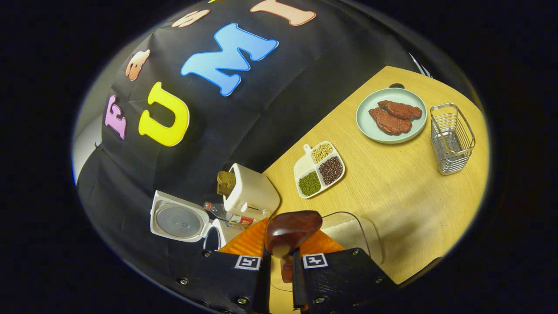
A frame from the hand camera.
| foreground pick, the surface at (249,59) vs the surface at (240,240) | surface at (240,240) |
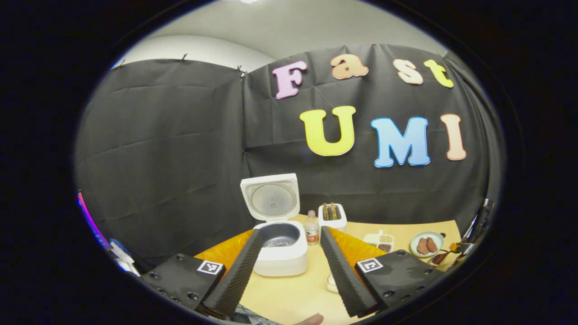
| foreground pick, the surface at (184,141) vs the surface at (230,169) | surface at (184,141) |
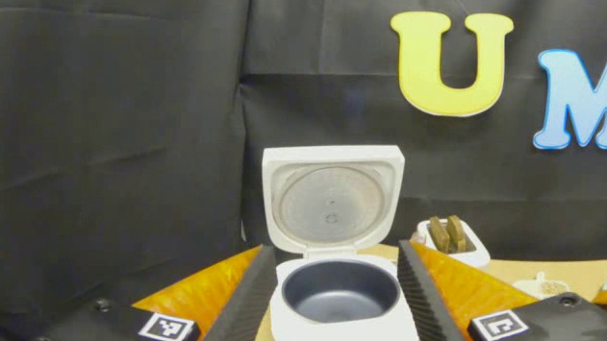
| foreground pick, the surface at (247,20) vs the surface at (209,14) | surface at (209,14) |
